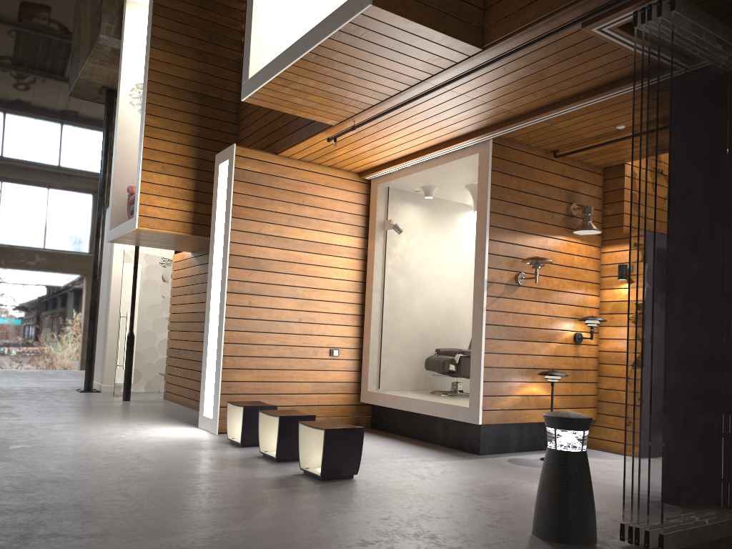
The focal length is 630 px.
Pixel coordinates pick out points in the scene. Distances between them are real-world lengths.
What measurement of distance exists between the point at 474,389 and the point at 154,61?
531 cm

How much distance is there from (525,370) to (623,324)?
127 cm

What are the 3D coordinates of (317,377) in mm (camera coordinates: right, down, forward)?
(-562, 822, 7264)

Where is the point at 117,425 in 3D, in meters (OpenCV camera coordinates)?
(-2.70, 1.30, 6.87)

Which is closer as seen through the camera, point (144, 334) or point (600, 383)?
point (600, 383)

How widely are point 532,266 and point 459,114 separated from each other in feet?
5.20

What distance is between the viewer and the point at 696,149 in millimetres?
3514

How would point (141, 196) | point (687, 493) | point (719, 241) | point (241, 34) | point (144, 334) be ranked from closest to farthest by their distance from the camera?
point (687, 493) → point (719, 241) → point (141, 196) → point (241, 34) → point (144, 334)

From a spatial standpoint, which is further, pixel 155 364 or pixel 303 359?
pixel 155 364

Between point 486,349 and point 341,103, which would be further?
point 486,349

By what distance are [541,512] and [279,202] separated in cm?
464

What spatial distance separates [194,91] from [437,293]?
153 inches

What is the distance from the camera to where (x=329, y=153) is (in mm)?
6885

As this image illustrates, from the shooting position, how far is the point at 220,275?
683 centimetres

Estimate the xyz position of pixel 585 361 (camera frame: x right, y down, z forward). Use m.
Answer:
(2.33, 0.59, 6.73)

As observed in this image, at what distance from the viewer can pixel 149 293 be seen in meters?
10.5

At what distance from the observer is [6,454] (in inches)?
199

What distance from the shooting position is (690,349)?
11.3 ft

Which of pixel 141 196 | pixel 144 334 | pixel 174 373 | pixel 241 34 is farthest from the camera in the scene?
pixel 144 334

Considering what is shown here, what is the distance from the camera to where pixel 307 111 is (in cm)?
564

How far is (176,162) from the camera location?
7.61 metres

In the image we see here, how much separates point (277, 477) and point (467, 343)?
4.19m

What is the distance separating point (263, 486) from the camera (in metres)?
4.40
